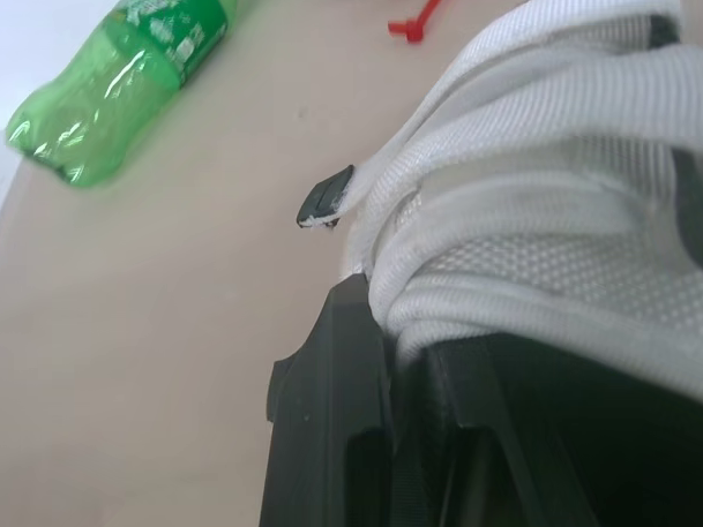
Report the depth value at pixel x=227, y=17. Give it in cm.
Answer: Approximately 30.6 cm.
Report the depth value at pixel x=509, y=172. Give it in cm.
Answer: Approximately 6.2 cm.
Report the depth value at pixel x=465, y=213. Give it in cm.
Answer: Approximately 6.3 cm.
